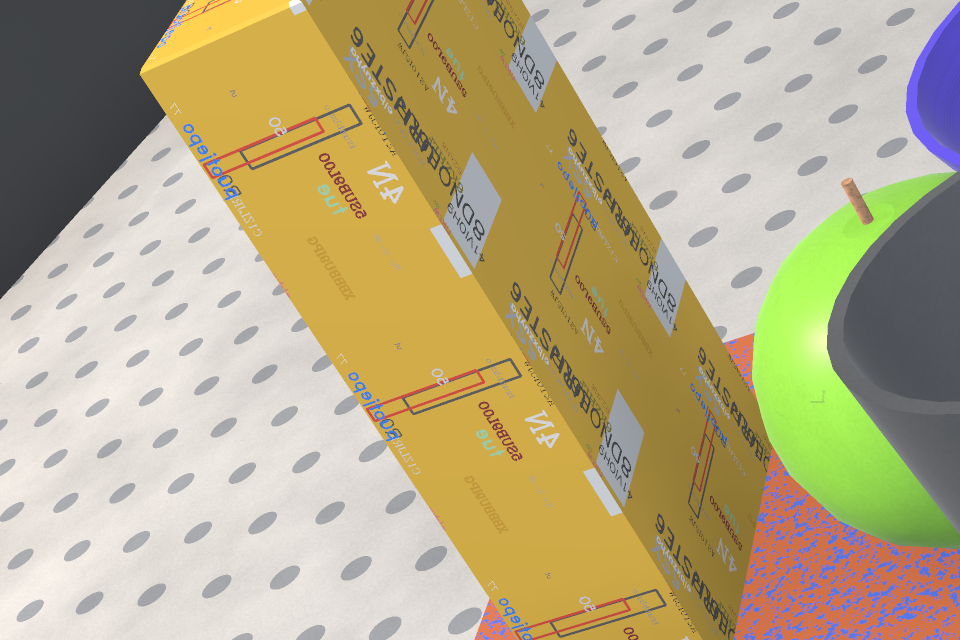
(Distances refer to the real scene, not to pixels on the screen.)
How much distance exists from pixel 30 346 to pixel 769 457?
41.1 centimetres

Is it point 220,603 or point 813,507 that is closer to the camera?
point 813,507

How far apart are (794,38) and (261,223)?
1.135ft

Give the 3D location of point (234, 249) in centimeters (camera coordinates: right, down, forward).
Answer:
(-8.8, -2.5, 93.0)

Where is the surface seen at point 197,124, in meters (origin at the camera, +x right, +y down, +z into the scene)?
(-0.055, -0.038, 0.507)

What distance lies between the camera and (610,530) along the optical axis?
542 millimetres

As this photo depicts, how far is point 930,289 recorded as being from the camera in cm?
45.4

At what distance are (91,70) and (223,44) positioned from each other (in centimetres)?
59.3

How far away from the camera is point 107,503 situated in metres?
0.805

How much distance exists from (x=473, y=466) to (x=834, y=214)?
3.63 inches

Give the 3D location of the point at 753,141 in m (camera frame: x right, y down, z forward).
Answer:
(0.082, -0.053, 0.777)

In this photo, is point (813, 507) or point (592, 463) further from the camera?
point (813, 507)

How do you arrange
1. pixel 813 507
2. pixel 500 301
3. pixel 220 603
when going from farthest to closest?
1. pixel 220 603
2. pixel 813 507
3. pixel 500 301

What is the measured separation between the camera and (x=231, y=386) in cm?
83.0

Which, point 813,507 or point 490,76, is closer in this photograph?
point 490,76

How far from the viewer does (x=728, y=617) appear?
569 mm

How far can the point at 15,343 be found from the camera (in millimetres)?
968

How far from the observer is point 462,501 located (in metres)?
0.546

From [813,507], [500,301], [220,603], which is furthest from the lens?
[220,603]

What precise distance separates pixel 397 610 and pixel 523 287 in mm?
152

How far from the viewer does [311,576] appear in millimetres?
696

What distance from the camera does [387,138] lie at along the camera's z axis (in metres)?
0.500

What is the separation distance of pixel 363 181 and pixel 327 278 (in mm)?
25
